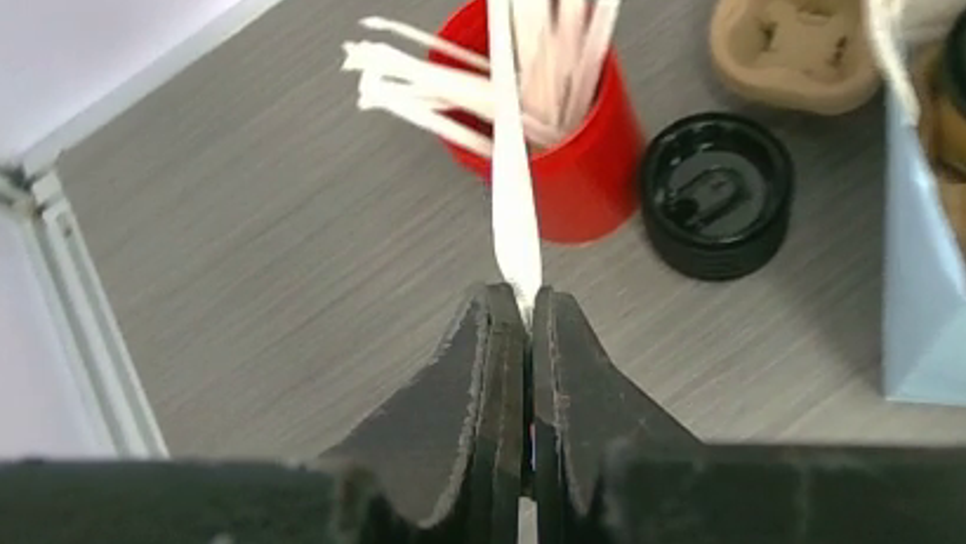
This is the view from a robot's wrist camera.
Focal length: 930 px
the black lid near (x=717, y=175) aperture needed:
8.3 centimeters
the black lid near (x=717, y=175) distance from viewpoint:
54.4 centimeters
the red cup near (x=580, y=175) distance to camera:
50.6 centimeters
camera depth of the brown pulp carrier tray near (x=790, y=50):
59.1 centimeters
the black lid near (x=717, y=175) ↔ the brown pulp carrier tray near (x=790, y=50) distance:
10.8 centimeters
